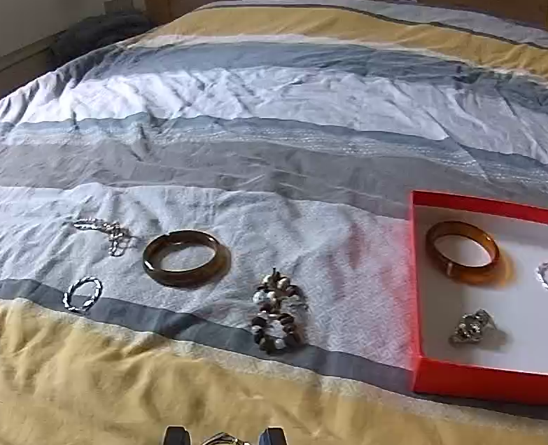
1. Please report the distance between the lens and the point at column 532, row 144. (in cm)
Estimated at 64.2 centimeters.
2. From the camera's point of view, which is nearer: the point at column 57, row 87 or the point at column 162, row 334?
The point at column 162, row 334, it seems.
3. Tell me how far into the scene the bed at column 285, row 148 sits, measured from the camera. (in cm)
The camera is 58.9 centimeters from the bed at column 285, row 148.
4. What distance separates the red box at column 523, row 379 from the bed at column 285, row 148? (in cm)
About 42.8 centimeters, straight-line.
